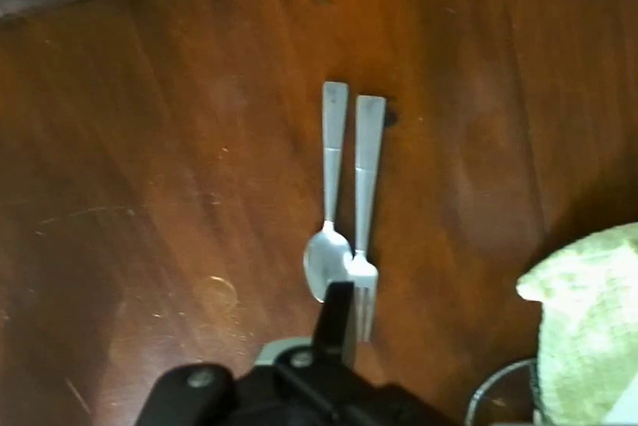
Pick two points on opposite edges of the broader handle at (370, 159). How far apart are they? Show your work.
Real size: about 10.2 cm
Edge pixels: (369, 235), (371, 96)
Size in pixels = sqrt((371 - 369)^2 + (235 - 96)^2) = 139 px
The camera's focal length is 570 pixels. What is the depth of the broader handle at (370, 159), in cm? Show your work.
Distance = focal length * real size / size in pixels = 570 * 10.2 / 139 = 41.8 cm
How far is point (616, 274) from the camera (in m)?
0.400
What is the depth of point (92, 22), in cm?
36.0
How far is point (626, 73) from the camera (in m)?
0.400
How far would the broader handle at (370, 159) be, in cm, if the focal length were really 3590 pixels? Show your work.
Distance = focal length * real size / size in pixels = 3590 * 10.2 / 139 = 263.4 cm
